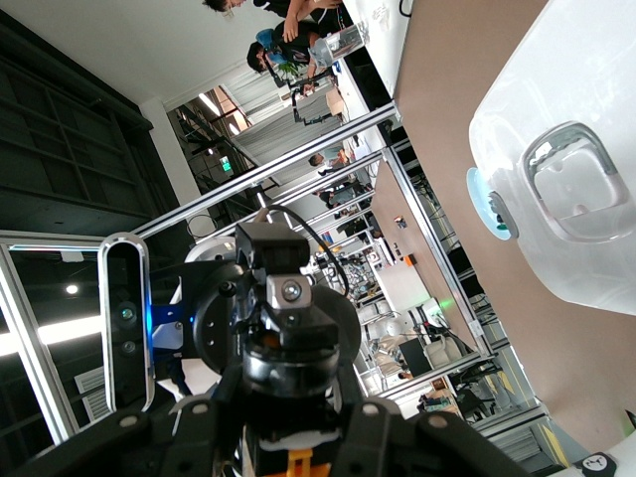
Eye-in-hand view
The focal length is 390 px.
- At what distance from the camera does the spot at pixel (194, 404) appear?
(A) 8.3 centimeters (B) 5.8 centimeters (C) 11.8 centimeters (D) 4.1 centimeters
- C
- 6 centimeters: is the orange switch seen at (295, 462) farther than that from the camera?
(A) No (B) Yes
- B
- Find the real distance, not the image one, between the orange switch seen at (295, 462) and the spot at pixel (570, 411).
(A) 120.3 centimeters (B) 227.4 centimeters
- A
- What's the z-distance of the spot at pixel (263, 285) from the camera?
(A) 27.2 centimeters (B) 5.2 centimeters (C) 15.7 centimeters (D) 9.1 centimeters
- C
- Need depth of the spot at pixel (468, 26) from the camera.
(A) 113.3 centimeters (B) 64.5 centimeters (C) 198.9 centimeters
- B
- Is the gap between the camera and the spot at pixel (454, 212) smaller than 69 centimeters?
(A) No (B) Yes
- A
